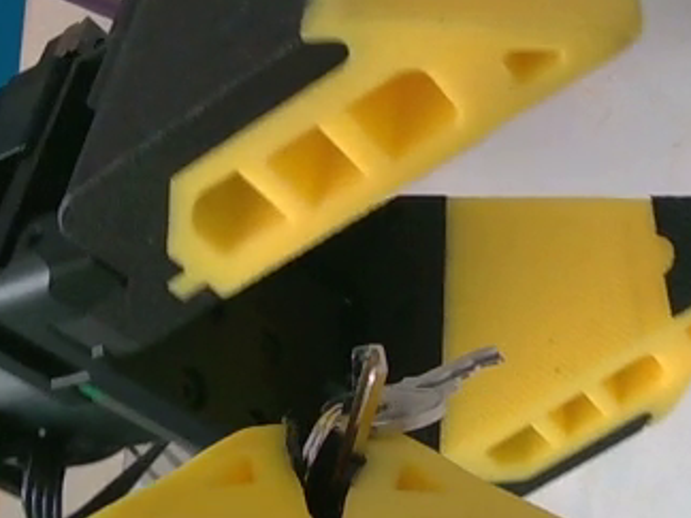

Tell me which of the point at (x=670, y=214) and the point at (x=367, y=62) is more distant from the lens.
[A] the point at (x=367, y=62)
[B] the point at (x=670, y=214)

[B]

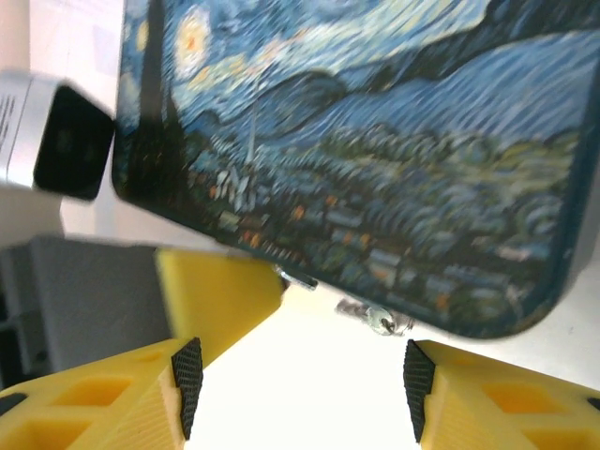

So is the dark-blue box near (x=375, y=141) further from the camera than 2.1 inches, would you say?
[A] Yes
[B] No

[A]

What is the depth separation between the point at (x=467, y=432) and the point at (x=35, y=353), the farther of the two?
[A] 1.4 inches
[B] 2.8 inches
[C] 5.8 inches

[A]

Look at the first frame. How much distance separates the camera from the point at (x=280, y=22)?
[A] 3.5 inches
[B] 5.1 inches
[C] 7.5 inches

[A]

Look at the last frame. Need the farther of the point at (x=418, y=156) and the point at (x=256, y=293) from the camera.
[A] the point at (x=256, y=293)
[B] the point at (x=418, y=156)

[A]

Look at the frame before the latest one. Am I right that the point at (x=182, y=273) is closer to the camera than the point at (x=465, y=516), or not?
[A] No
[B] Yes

[A]

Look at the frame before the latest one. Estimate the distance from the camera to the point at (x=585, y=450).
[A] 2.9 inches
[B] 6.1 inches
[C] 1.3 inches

[B]

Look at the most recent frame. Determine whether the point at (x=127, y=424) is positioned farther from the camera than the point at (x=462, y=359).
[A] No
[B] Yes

[A]

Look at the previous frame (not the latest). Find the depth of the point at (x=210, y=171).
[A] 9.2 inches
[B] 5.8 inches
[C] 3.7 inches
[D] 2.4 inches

[C]

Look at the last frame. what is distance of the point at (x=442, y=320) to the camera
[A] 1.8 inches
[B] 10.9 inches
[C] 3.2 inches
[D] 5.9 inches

[C]

